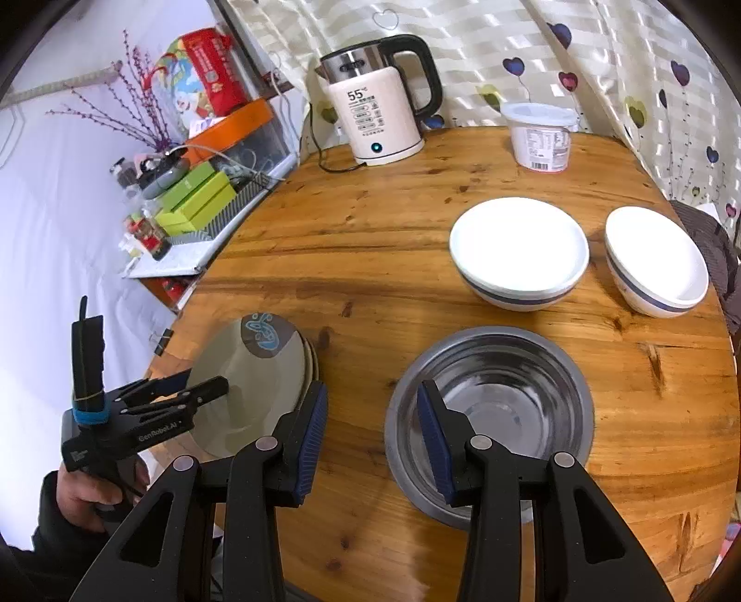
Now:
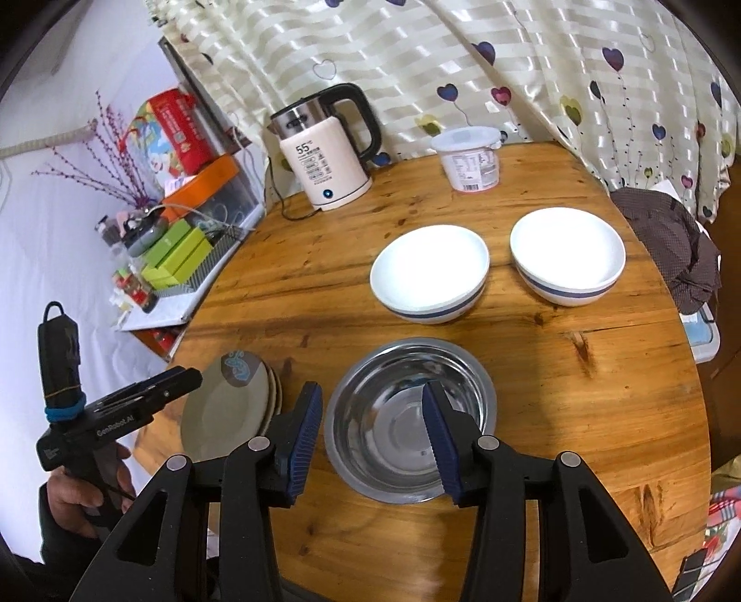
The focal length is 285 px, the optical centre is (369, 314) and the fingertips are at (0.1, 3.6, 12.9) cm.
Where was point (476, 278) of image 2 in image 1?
[569, 266]
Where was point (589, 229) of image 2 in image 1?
[674, 240]
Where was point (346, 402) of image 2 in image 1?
[414, 395]
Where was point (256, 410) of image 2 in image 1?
[287, 391]
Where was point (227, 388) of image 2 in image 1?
[248, 357]
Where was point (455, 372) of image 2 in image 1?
[547, 373]
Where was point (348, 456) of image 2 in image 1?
[409, 456]
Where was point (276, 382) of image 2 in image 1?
[313, 357]
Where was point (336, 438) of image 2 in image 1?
[399, 435]
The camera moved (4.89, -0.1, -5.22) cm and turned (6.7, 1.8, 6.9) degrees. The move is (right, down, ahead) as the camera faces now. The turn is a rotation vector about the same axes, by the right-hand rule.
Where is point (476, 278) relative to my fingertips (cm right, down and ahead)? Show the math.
Match in image 1: (569, 266)
Lens distortion: too large to triangulate
Depth ≈ 23.4 cm
Right of the camera ≈ 9.2 cm
Down from the camera ≈ -3.2 cm
Offset = (right, down, depth) − fingertips = (9.2, -3.2, 23.4) − (0.1, 3.6, 12.9) = (9.1, -6.8, 10.5) cm
Between the fingers? no
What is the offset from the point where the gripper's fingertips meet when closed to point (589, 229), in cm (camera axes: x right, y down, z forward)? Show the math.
Match in image 1: (674, 240)
Lens distortion: too large to triangulate
Depth ≈ 20.7 cm
Right of the camera ≈ 21.3 cm
Down from the camera ≈ -8.2 cm
Offset = (right, down, depth) − fingertips = (21.3, -8.2, 20.7) − (0.1, 3.6, 12.9) = (21.2, -11.8, 7.8) cm
Between the fingers? no
